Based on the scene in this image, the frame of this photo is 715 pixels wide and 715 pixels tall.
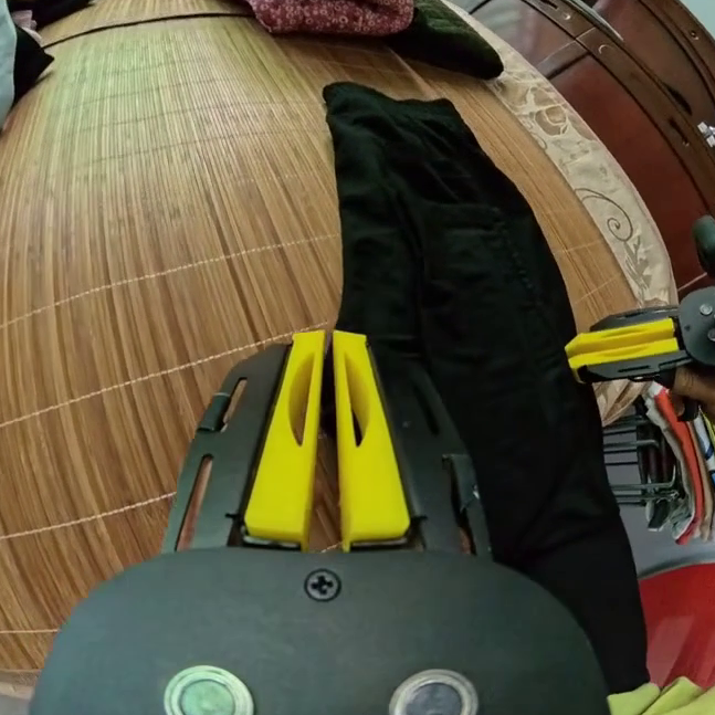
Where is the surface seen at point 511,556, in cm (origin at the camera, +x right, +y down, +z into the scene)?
(14.7, 18.4, 24.1)

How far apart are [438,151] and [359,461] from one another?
36.8 centimetres

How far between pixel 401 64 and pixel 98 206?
0.605m

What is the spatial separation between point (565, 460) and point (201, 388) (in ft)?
1.141

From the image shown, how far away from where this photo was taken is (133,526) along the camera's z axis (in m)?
0.150

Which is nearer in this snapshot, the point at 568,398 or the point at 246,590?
the point at 246,590

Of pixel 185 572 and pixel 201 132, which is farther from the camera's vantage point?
pixel 201 132

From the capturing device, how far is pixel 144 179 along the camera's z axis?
0.692ft

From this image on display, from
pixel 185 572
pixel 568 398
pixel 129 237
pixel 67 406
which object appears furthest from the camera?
pixel 568 398

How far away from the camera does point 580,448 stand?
0.298 metres

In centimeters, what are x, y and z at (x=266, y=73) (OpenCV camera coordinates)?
(-11.2, -38.6, 30.3)

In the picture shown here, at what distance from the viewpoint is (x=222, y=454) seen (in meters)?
0.073

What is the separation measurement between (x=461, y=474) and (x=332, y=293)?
197mm

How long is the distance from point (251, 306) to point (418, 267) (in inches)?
5.83

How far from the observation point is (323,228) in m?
0.263

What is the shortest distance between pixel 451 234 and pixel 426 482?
27.7cm

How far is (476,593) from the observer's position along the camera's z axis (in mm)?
47

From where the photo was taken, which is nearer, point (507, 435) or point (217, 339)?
point (217, 339)

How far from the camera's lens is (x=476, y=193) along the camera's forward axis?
325mm

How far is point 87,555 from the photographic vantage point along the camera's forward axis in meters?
0.131

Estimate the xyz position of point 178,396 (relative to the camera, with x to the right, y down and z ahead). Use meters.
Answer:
(-0.118, 0.027, 0.185)

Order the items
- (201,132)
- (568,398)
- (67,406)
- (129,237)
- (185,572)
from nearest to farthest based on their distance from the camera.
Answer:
1. (185,572)
2. (67,406)
3. (129,237)
4. (201,132)
5. (568,398)

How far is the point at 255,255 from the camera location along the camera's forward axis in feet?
0.764
